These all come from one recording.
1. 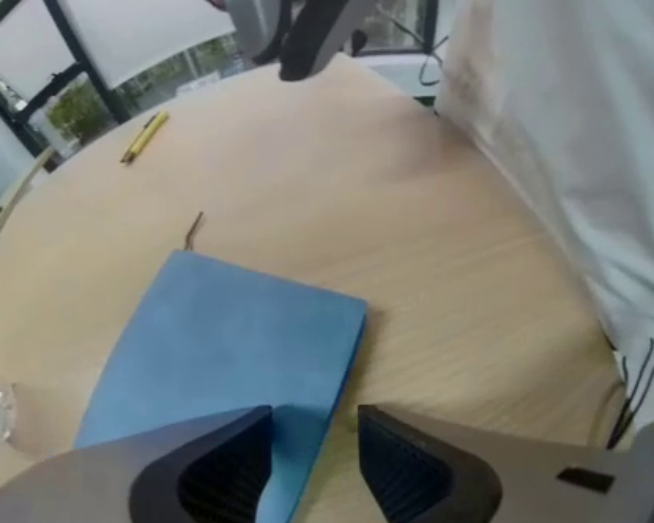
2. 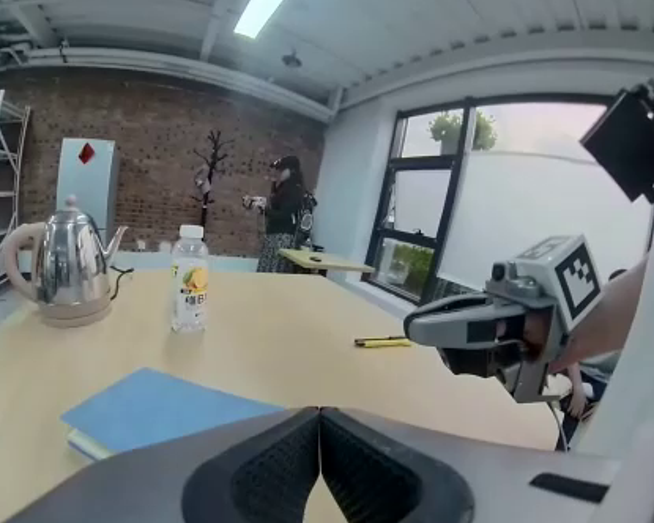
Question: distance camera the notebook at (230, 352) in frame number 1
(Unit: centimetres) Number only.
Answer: 10.6

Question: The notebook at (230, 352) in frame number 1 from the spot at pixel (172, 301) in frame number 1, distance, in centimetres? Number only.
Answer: 5.1

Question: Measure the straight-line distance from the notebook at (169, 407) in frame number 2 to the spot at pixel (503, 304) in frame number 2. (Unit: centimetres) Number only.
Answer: 35.6

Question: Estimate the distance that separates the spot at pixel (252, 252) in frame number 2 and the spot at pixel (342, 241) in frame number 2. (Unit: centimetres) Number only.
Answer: 120.6

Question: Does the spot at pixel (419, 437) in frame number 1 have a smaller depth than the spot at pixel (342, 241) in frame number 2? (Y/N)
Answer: Y.

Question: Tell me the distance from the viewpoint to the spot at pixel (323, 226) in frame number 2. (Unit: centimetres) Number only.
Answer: 324.9

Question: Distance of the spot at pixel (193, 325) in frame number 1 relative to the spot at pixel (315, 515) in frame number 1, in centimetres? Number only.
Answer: 11.6

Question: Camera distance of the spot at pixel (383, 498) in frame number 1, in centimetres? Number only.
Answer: 6.5

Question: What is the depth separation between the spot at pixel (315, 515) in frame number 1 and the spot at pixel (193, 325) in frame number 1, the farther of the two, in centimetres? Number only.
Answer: 4.4

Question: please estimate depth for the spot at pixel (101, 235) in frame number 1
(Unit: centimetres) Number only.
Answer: 18.8

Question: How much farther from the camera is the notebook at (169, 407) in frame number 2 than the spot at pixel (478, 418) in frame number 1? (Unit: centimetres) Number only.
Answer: 10.7

